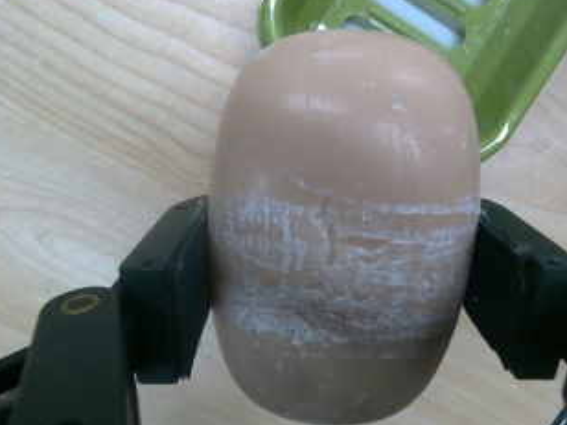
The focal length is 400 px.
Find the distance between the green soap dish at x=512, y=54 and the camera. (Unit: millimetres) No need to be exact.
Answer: Somewhere near 129 mm.
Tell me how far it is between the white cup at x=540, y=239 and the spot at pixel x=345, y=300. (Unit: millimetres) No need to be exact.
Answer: This photo doesn't show any white cup.
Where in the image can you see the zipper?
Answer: I can't see the zipper here.
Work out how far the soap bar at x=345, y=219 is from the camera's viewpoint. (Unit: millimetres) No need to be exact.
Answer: Around 70 mm.
